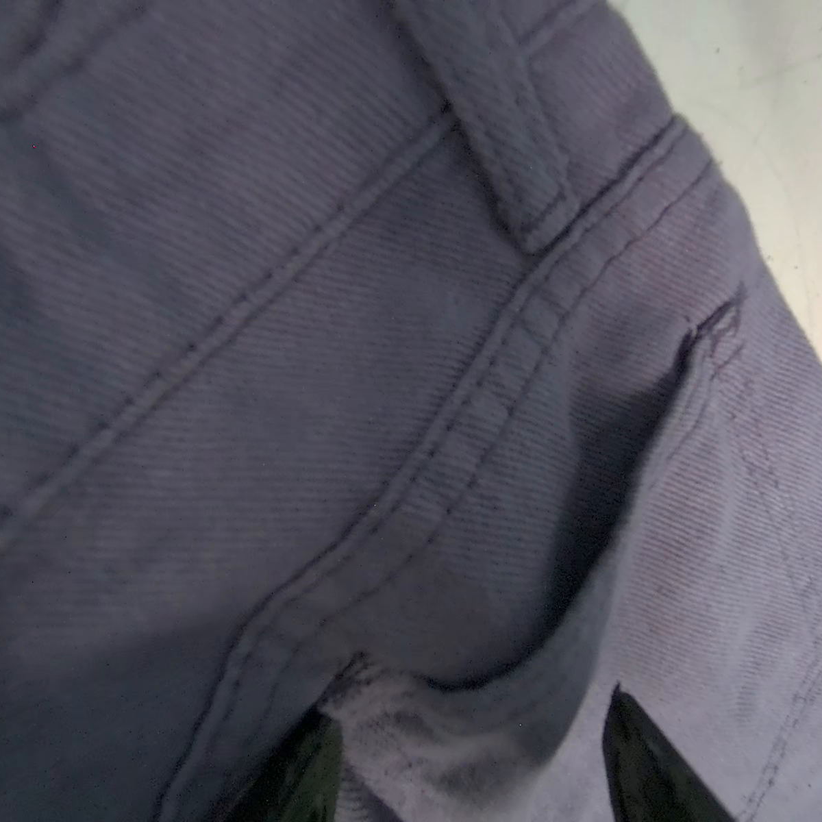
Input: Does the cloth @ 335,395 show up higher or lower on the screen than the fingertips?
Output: Higher
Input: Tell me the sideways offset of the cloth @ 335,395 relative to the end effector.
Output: Left: 2.4 centimetres
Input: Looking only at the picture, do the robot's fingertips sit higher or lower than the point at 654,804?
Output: Higher
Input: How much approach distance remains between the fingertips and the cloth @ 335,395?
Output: 1.0 centimetres
